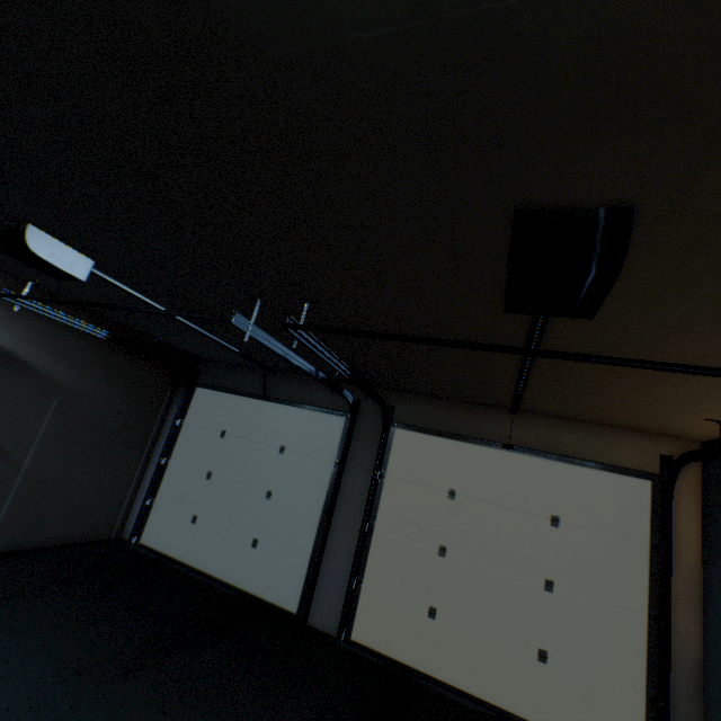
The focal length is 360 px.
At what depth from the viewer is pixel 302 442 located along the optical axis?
13.8 feet

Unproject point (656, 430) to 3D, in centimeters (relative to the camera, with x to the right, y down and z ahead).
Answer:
(251, 60, 306)

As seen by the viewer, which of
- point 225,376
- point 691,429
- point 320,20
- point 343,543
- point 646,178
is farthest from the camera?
point 225,376

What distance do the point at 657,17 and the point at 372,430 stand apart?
3678 millimetres

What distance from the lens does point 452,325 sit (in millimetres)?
2008

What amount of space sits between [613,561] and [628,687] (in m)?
0.84

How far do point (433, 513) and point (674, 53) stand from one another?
3.52m

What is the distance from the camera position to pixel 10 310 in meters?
3.31

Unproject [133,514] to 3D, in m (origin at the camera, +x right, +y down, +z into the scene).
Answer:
(-2.93, 1.99, 4.66)

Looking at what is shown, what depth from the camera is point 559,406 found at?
3051 mm

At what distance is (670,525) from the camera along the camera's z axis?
2881mm

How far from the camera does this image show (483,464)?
11.5 feet

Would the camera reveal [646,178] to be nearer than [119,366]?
Yes

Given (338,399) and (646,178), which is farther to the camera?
(338,399)

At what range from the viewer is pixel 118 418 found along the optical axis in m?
4.38

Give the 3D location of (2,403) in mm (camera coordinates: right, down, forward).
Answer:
(-3316, 402, 3342)

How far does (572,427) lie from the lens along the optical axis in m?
3.40

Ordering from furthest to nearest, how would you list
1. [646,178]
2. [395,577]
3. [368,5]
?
[395,577]
[646,178]
[368,5]

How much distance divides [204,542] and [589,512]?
4.03 metres

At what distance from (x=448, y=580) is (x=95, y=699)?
8.64 ft

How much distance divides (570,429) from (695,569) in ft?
4.28

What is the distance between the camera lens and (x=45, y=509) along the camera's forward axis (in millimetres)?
3777

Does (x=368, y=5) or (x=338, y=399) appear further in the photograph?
(x=338, y=399)
